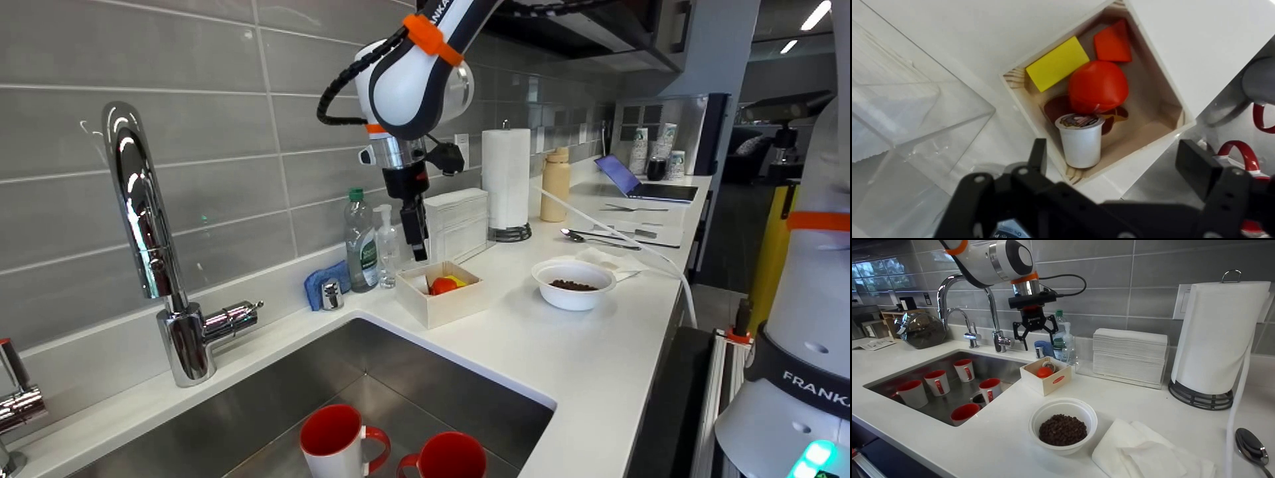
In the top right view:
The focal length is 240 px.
[INFO] the orange-red block at x=1113, y=41 - width: 3.3 cm.
[INFO] the yellow block at x=1057, y=63 est. width: 2.9 cm.
[INFO] range to the yellow block at x=1057, y=63: 24.2 cm.
[INFO] the orange-red block at x=1113, y=41 depth from viewpoint: 22.5 cm.
[INFO] the pale wooden box at x=1144, y=137 z-depth: 24.4 cm.
